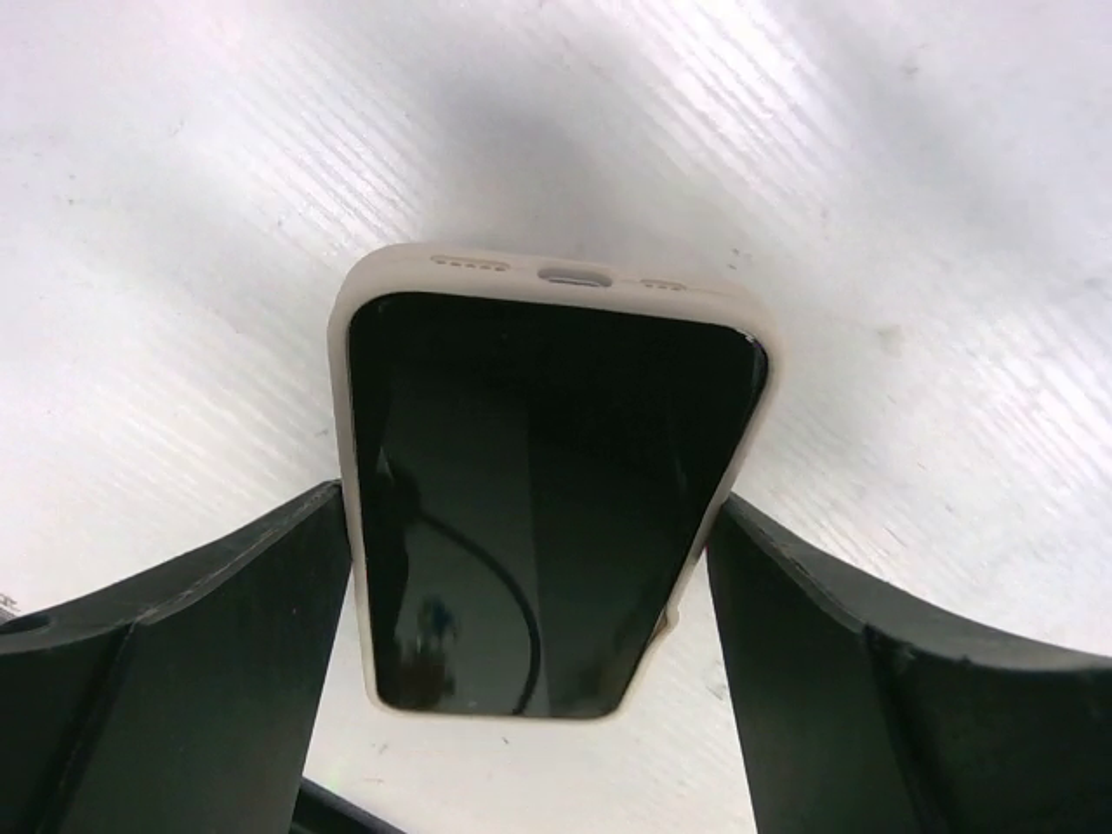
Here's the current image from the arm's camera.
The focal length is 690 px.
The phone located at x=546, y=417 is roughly 7.6 cm across.
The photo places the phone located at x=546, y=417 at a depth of 12.6 cm.
